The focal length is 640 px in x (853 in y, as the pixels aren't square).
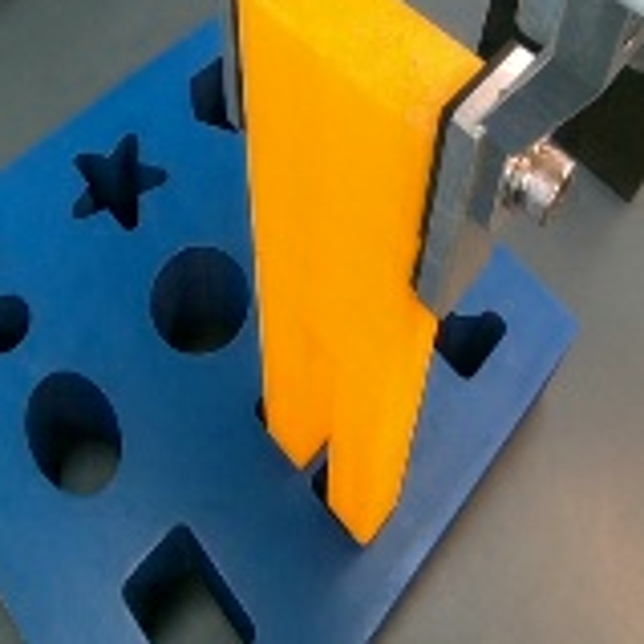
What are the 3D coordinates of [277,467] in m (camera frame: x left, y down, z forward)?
(0.017, 0.041, 0.240)

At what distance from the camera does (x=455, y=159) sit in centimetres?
10.7

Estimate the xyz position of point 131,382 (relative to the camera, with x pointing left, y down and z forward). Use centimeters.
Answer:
(7.5, 1.8, 25.0)

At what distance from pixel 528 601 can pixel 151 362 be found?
17.6 centimetres

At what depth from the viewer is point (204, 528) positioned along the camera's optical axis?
229 mm

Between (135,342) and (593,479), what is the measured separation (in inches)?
8.42

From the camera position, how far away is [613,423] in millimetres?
314

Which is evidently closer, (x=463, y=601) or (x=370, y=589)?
(x=370, y=589)

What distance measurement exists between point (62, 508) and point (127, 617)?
1.55 inches

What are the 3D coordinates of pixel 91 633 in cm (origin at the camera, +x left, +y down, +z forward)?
(7.7, 7.8, 21.1)

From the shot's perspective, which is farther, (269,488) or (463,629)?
(463,629)

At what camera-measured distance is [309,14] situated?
0.122 m

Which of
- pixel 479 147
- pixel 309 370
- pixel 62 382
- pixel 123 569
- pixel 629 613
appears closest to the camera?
pixel 479 147

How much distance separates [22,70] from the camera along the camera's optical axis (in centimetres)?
38.5

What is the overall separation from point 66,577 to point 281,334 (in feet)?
0.339

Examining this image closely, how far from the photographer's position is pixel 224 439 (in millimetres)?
243

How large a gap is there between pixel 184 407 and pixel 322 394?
7.2 centimetres

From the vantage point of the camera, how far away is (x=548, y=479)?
0.981 ft

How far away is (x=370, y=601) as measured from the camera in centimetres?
22.3

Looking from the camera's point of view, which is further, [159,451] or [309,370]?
[159,451]

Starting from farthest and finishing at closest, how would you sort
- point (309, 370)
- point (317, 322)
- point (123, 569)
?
1. point (123, 569)
2. point (309, 370)
3. point (317, 322)

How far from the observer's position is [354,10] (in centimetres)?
12.3

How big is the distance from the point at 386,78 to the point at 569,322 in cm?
19.2
